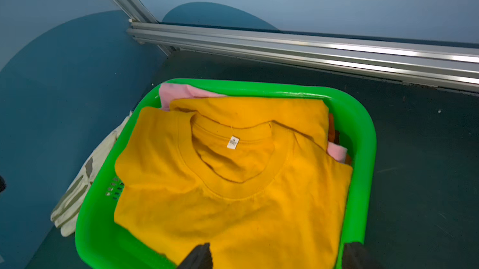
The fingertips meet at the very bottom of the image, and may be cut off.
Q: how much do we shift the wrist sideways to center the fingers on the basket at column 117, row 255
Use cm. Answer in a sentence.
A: Lining my fingers up with the basket at column 117, row 255 takes a sideways move of 20.0 cm left.
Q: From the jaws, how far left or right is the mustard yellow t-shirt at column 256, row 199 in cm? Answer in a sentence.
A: To line the gripper up with the mustard yellow t-shirt at column 256, row 199, it needs to move 1.9 cm left.
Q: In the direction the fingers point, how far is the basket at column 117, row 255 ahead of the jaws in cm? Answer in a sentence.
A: The gripper's remaining advance to be level with the basket at column 117, row 255 is 12.4 cm.
